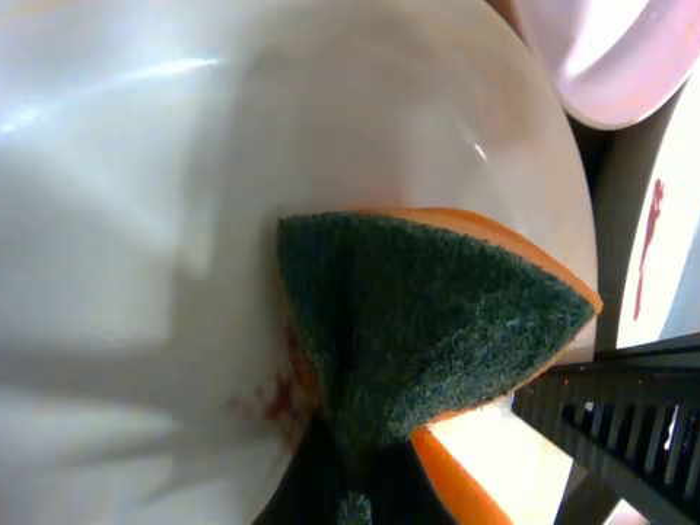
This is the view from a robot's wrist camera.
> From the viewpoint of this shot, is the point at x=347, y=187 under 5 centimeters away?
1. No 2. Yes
1
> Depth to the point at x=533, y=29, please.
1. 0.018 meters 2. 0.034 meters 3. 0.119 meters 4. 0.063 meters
3
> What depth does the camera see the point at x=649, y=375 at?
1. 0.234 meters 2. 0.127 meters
2
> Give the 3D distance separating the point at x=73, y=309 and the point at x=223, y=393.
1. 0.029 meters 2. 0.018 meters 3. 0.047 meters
1
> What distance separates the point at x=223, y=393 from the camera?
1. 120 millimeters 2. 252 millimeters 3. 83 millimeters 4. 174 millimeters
3
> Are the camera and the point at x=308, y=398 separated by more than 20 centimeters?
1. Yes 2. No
2
